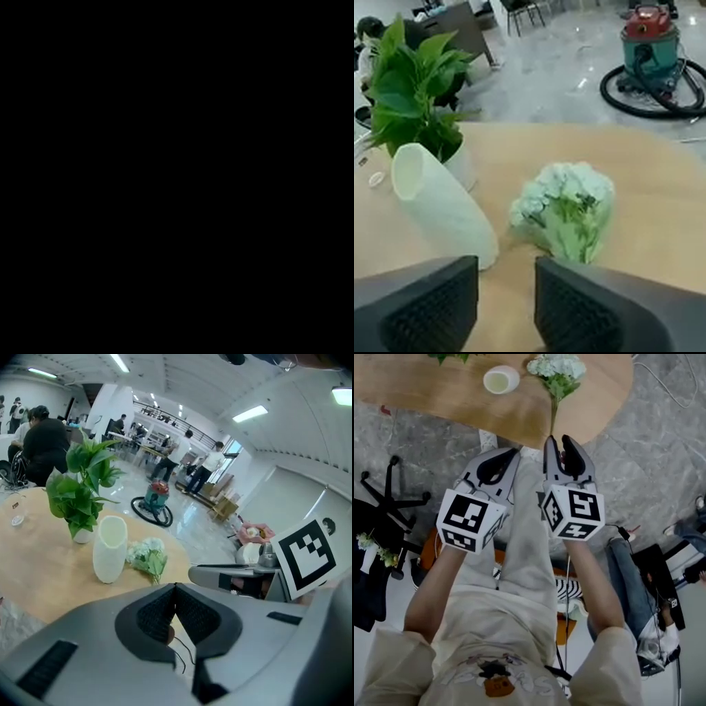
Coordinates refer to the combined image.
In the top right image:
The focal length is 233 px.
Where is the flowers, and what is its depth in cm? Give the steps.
Location: (565, 203)
Opposite edges: (525, 183), (606, 231)
Span in the image = √((606 − 525)² + (231 − 183)²) = 94 px
Actual span ≈ 11.3 cm
Distance = focal length × actual span ÷ span in the image = 233 × 11.3 ÷ 94 = 28.0 cm
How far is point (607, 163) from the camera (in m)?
0.39
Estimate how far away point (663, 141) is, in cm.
37.3
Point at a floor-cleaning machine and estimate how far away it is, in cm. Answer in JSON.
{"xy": [651, 70], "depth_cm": 109.7}
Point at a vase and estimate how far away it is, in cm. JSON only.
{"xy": [442, 203], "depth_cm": 23.2}
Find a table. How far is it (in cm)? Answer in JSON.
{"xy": [693, 214], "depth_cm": 26.2}
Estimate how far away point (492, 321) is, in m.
0.25
